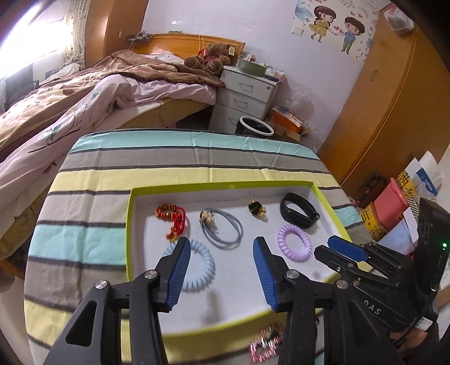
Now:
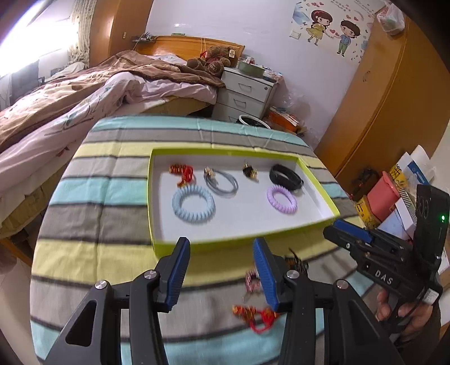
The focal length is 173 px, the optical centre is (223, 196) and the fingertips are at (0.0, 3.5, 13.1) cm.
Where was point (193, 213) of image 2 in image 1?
[187, 281]
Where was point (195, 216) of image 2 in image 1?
[190, 284]
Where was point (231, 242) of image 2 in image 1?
[234, 322]
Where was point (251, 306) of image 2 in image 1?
out of view
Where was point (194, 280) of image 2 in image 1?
[193, 356]
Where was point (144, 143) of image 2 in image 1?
[127, 170]
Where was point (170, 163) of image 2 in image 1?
[157, 204]
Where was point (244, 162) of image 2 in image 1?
[250, 195]
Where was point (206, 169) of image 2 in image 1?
[202, 214]
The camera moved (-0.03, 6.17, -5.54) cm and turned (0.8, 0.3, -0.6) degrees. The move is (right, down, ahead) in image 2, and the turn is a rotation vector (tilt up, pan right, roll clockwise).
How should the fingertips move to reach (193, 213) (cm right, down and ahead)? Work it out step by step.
Same point in image 1: (187, 281)
Lens distortion: too large to triangulate
Depth by eye ≈ 20.2 cm
Right of the camera = (x - centre x) · depth / focal length = (193 - 223) · 20.2 / 173 = -3.5 cm
Down from the camera = (y - centre y) · depth / focal length = (213 - 196) · 20.2 / 173 = 2.0 cm
Offset = (right, down, depth) - fingertips = (-3.5, 2.0, 20.2) - (0.0, 3.5, 13.1) = (-3.5, -1.5, 7.1) cm
Between the fingers? no
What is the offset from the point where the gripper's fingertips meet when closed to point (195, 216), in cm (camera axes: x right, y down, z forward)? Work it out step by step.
Same point in image 1: (190, 284)
Lens distortion: too large to triangulate
Depth by eye ≈ 20.0 cm
Right of the camera = (x - centre x) · depth / focal length = (195 - 223) · 20.0 / 173 = -3.2 cm
Down from the camera = (y - centre y) · depth / focal length = (216 - 196) · 20.0 / 173 = 2.3 cm
Offset = (right, down, depth) - fingertips = (-3.2, 2.3, 20.0) - (0.0, 3.5, 13.1) = (-3.2, -1.2, 6.9) cm
Between the fingers? no
